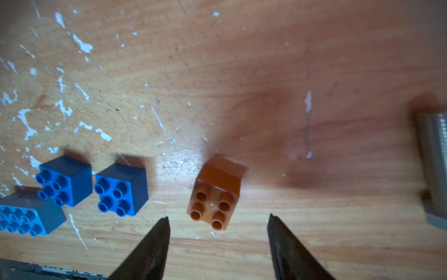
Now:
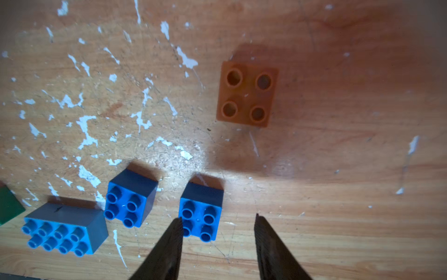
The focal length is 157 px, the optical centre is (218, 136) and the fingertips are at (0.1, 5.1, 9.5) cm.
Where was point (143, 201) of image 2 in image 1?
[68, 181]
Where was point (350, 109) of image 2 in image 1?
[235, 71]
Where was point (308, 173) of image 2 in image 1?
[214, 144]
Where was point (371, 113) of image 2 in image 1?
[256, 72]
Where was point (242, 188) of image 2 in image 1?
[160, 165]
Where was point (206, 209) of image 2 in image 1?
[117, 185]
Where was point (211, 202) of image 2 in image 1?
[122, 178]
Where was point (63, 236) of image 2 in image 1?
[18, 219]
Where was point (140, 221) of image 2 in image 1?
[73, 201]
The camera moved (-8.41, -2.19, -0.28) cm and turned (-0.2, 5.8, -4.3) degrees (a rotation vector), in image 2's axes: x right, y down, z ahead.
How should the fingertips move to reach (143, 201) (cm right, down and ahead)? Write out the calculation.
Same point in image 1: (68, 181)
Lens distortion: small
Without the rotation = (68, 181) rotated by (0.2, -5.8, 4.3) degrees = (31, 172)
Parallax in x = 31 - 143 = -112 px
Pixels from centre = 31 - 218 = -187 px
Depth = (focal length × move right - pixels from centre × move ahead) / parallax = (157 × (-8.41) - (-187) × (-0.28)) / (-112) = (-1320.37 - 52.36) / (-112) = -1372.73 / (-112) = 12.3 cm
Right of the camera ≈ -5.9 cm
Down from the camera ≈ 4.7 cm
From the fingertips = (right, down, depth) - fingertips = (-5.9, 4.7, 12.3) - (0.1, 5.1, 9.5) = (-6.0, -0.4, 2.8) cm
Is that point where the fingertips would close? no
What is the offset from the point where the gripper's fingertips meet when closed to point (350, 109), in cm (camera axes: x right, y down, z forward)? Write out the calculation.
Same point in image 1: (235, 71)
Lens distortion: small
Without the rotation = (235, 71) rotated by (0.2, -5.8, 4.3) degrees = (224, 72)
Parallax in x = 224 - 350 = -126 px
Pixels from centre = 224 - 218 = 6 px
Depth = (focal length × move right - pixels from centre × move ahead) / parallax = (157 × (-8.41) - 6 × (-0.28)) / (-126) = (-1320.37 - (-1.68)) / (-126) = -1318.69 / (-126) = 10.5 cm
Right of the camera = (x - centre x) × depth / focal length = (350 - 218) × 10.5 / 157 = 8.8 cm
Down from the camera = (y - centre y) × depth / focal length = (109 - 136) × 10.5 / 157 = -1.8 cm
From the fingertips = (right, down, depth) - fingertips = (8.8, -1.8, 10.5) - (0.1, 5.1, 9.5) = (8.7, -6.9, 1.0) cm
Is that point where the fingertips would close? no
